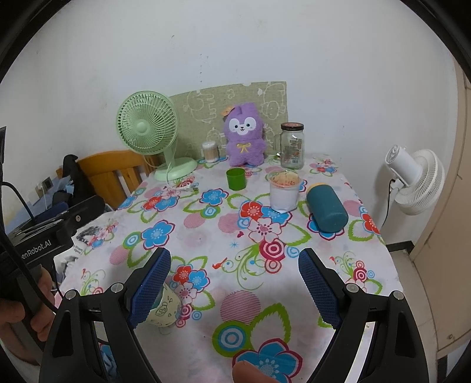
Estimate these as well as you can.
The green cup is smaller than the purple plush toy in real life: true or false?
true

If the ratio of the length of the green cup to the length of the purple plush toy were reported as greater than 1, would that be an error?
yes

